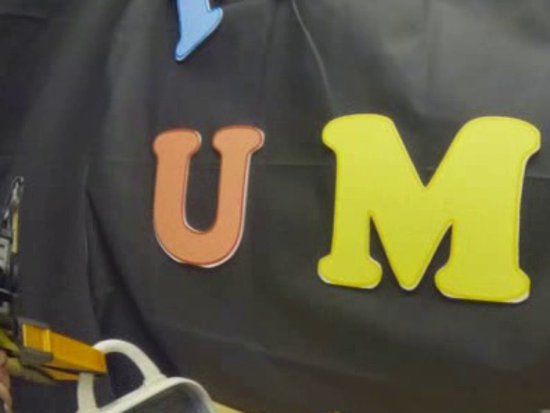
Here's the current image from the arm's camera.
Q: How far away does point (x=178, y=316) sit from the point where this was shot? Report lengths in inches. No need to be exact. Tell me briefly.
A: Point (x=178, y=316) is at a depth of 39 inches.
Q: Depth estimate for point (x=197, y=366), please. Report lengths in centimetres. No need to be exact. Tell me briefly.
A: In this image, the depth of point (x=197, y=366) is roughly 97 centimetres.
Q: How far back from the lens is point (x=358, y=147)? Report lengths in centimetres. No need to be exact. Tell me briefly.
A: Point (x=358, y=147) is at a depth of 75 centimetres.
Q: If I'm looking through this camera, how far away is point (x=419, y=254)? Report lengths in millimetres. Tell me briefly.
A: Seen from the camera, point (x=419, y=254) lies at a depth of 698 millimetres.
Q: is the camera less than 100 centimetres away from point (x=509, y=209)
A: Yes
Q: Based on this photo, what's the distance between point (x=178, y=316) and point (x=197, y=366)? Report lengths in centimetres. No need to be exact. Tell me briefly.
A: The distance from point (x=178, y=316) to point (x=197, y=366) is 13 centimetres.
